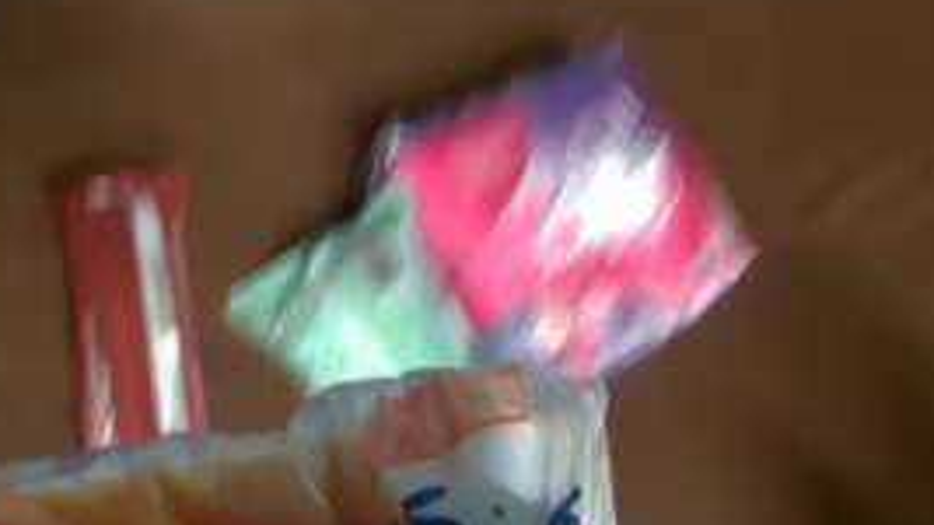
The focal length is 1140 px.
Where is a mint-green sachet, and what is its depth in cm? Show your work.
Pixel: (341, 309)
Endpoints: (262, 346), (432, 272)
Span in pixels = sqrt((432 - 262)**2 + (346 - 272)**2) = 185 px
Actual span ~ 7.4 cm
Distance from the camera = focal length * actual span / span in pixels = 1140 * 7.4 / 185 = 45.6 cm
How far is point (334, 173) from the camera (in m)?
0.492
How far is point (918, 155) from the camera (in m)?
0.646
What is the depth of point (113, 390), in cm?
40.8
